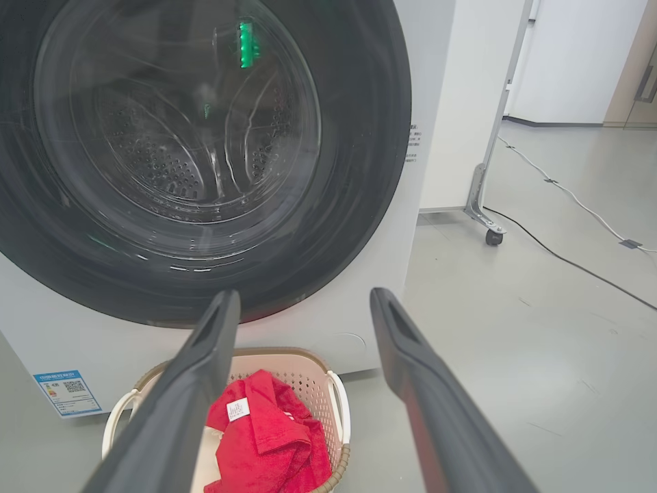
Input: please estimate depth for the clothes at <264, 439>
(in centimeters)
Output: In camera coordinates, the clothes at <264, 439> has a depth of 40.9 centimeters.
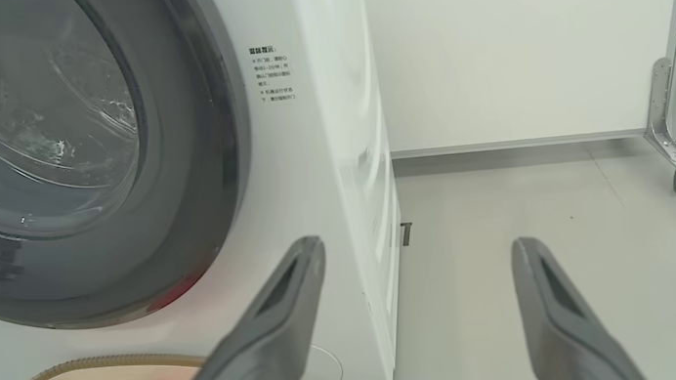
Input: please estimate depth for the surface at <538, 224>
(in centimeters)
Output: In camera coordinates, the surface at <538, 224> has a depth of 88.7 centimeters.
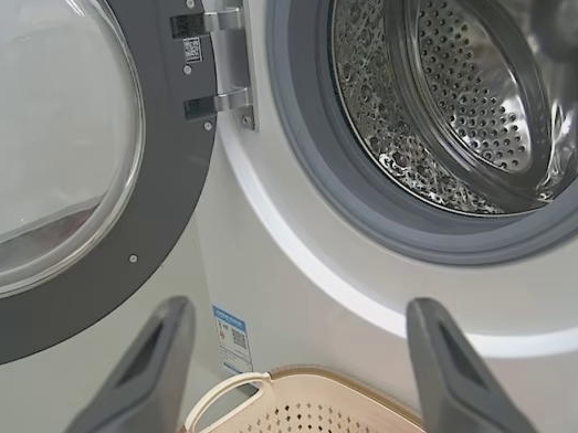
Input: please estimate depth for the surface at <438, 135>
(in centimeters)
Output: In camera coordinates, the surface at <438, 135> has a depth of 83.8 centimeters.
